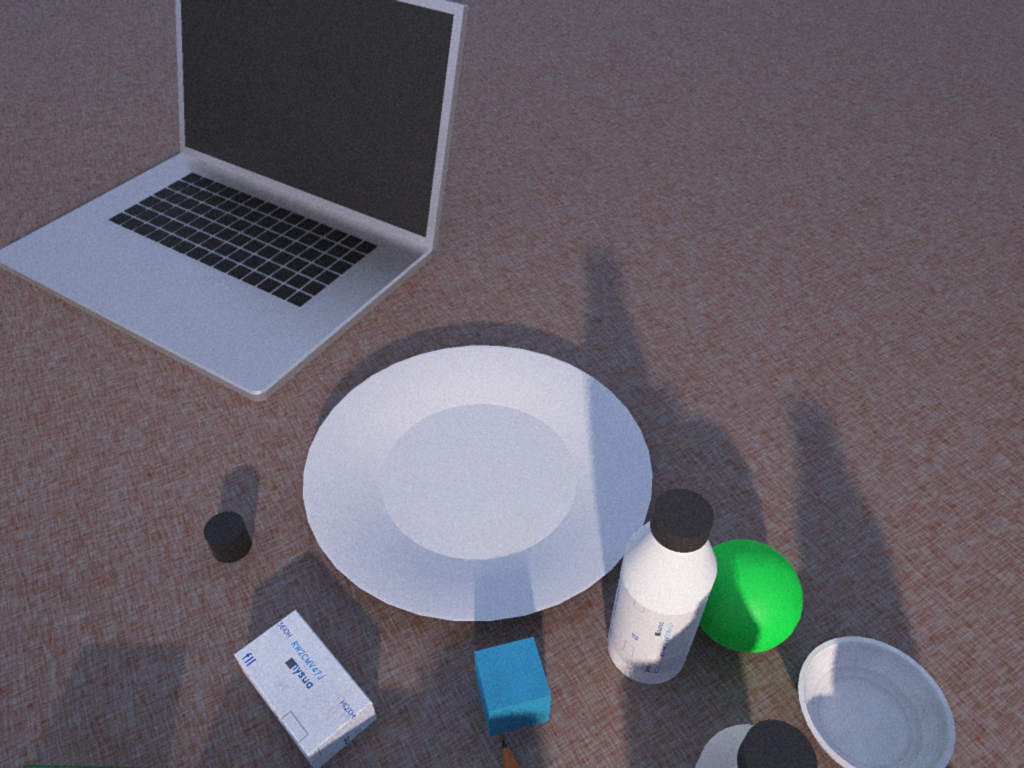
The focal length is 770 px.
> Find the depth of the laptop at <271, 186>. (Unit: centimetres)
The laptop at <271, 186> sits about 84.1 cm away.
> Tell me the distance from the viewpoint to the ball at <752, 597>. (Unit: centimetres)
44.1 cm.
> The box at <306, 688> is how far from the camera in centimetres?
44.0 cm or so.
> Depth check: which is nearer the camera, the bottle at <663, 588> or the surface at <280, 637>?
It's the bottle at <663, 588>.
> How much distance lies between the laptop at <271, 186> and the bottle at <663, 588>, point to point in centimetres?
~64.5 cm
> How far from the surface at <577, 458> is the ball at <752, 597> in centimetres?
Roughly 18.1 cm in a straight line.
> In terms of distance to the camera, which is greater: the surface at <817, 658> or the surface at <722, 283>?
The surface at <722, 283>.
